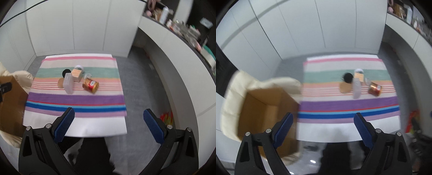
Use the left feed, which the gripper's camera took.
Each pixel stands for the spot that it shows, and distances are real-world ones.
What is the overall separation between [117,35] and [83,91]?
101.5 centimetres

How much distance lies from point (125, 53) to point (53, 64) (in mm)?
1156

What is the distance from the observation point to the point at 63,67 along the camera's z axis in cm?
47.2

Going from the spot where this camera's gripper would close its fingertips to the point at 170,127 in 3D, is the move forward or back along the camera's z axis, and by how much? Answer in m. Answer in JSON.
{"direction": "back", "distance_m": 0.069}

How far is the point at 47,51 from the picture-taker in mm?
1119

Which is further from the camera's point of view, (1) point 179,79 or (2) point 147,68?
(2) point 147,68

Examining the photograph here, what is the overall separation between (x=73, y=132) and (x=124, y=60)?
1.284 meters

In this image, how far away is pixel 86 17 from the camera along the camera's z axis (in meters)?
0.781

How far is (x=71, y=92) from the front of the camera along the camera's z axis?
37.6 cm

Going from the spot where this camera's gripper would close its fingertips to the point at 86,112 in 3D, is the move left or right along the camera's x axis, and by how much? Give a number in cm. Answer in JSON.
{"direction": "left", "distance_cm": 9.7}

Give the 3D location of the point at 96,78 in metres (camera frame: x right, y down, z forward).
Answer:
(-0.065, -0.035, 0.460)

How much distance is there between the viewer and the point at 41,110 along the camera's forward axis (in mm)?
300

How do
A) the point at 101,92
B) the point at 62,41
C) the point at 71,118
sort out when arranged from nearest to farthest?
the point at 71,118, the point at 101,92, the point at 62,41

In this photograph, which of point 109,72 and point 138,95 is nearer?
point 109,72

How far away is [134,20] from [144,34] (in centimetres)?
83.8

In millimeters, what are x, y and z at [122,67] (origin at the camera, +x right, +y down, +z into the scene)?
(209, -273, 1228)

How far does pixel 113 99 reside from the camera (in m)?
0.406

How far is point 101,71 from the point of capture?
0.498 m

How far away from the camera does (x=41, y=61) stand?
483 millimetres

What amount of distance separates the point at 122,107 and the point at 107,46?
3.564 feet

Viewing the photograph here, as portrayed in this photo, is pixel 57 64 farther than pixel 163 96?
No

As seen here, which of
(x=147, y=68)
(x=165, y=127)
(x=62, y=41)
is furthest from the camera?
(x=147, y=68)

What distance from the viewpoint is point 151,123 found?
0.084 metres

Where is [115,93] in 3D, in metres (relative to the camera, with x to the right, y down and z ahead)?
(0.038, 0.046, 0.425)

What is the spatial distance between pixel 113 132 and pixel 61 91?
319 millimetres

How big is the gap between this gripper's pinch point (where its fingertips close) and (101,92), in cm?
29.0

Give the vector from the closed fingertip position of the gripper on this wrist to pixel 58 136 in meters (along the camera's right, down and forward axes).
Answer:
(-0.051, 0.015, -0.068)
